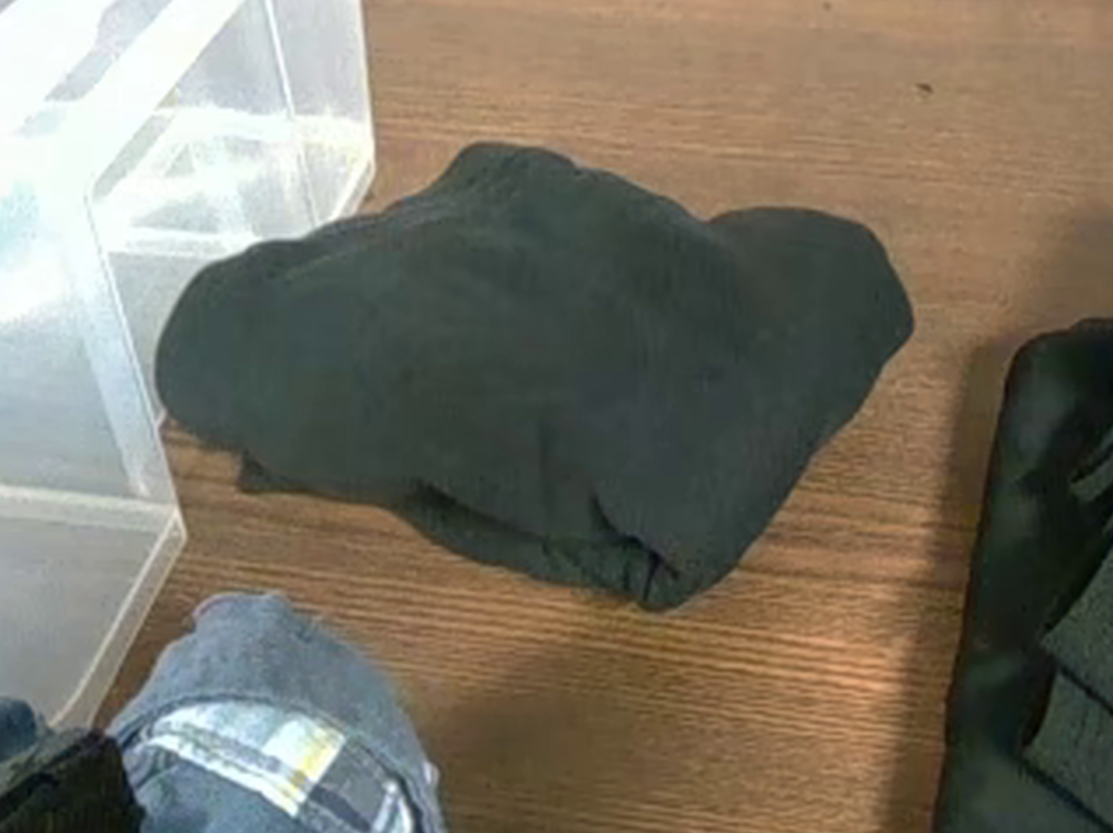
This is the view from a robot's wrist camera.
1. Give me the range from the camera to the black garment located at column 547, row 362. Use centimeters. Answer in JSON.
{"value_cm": 26.9}
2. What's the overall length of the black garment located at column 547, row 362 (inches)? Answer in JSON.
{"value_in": 6.3}
